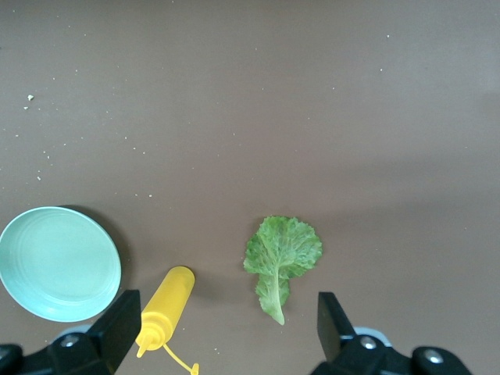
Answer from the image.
[request] Cropping away the upper part of the picture bit by bit, which of the green lettuce leaf or the yellow squeeze bottle at [160, 316] is the last to remain? Format: JSON
[reply] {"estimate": "the yellow squeeze bottle"}
[request] Which is nearer the left edge of the frame, the green lettuce leaf or the yellow squeeze bottle at [160, 316]? Format: JSON
[reply] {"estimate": "the yellow squeeze bottle"}
[request] From this camera angle, which side of the green lettuce leaf should you avoid searching to find the yellow squeeze bottle at [160, 316]: left or right? Format: JSON
[reply] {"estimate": "right"}
[request] Treating the image as a 2D array with row 0 at the bottom, is the yellow squeeze bottle at [160, 316] in a lower-numbered row than the green lettuce leaf? Format: JSON
[reply] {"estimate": "yes"}
